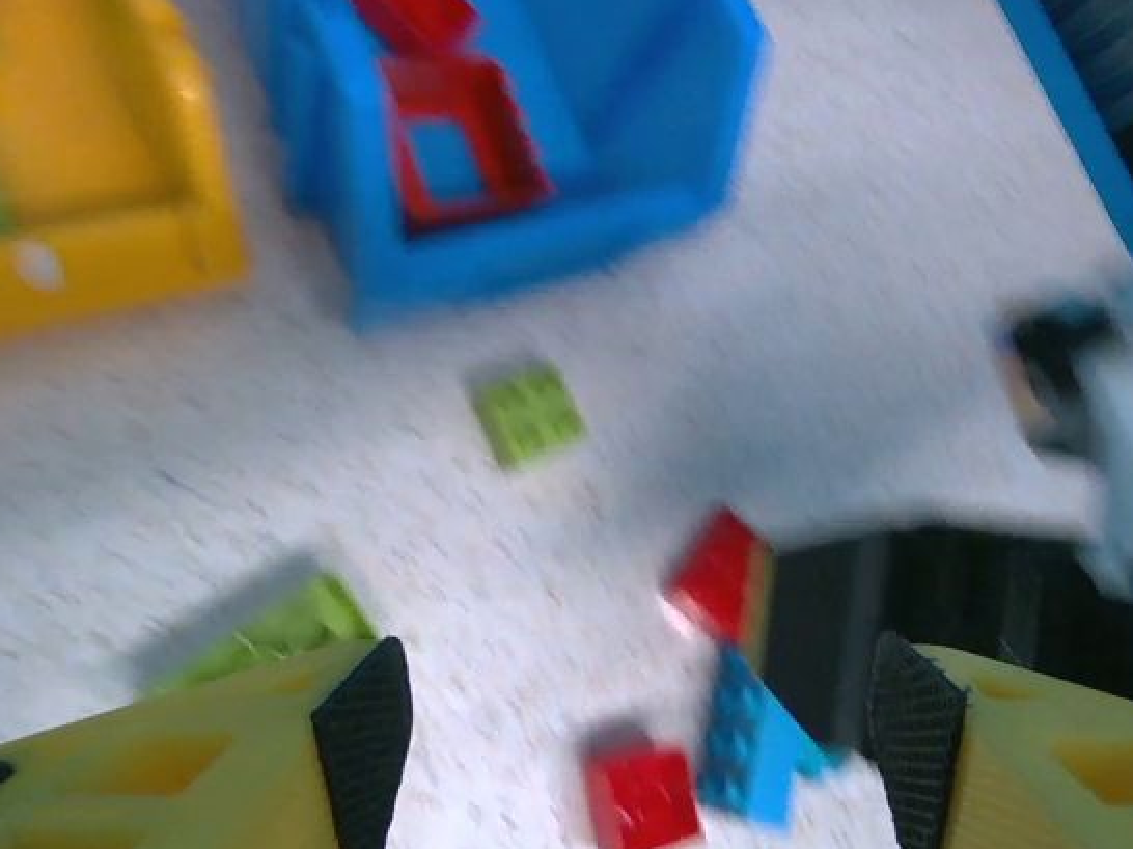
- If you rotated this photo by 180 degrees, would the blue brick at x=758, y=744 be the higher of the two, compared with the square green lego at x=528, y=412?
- yes
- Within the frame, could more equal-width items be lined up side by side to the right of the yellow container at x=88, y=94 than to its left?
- yes
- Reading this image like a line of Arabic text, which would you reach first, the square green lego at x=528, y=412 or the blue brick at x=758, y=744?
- the blue brick
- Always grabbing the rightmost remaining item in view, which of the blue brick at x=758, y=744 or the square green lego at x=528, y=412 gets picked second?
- the square green lego
